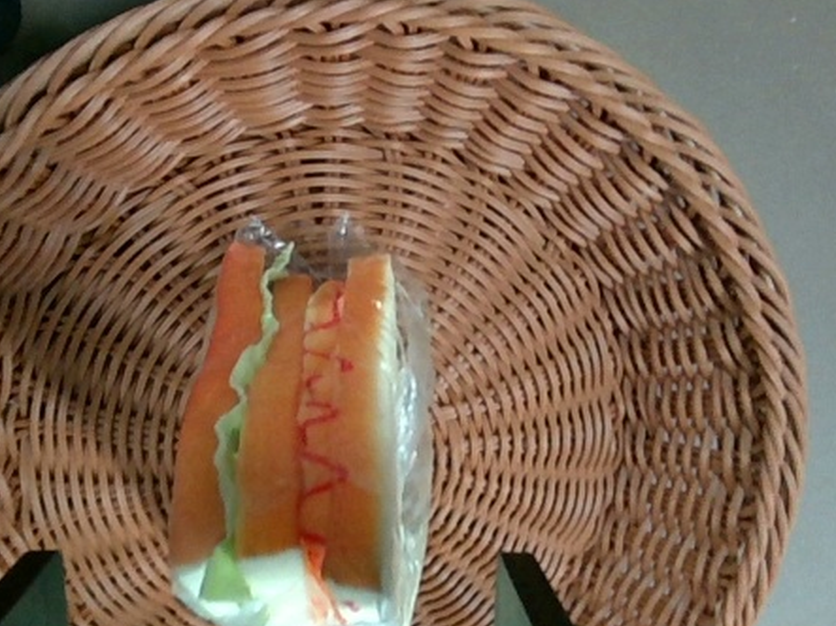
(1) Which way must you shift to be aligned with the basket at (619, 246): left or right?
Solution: Right.
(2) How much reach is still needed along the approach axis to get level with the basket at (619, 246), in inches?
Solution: That'd be 3.5 inches.
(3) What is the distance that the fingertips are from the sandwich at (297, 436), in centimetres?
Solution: Estimated at 3.1 centimetres.
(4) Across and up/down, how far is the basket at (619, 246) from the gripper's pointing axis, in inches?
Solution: Go 4.1 inches to the right and 2.6 inches up.
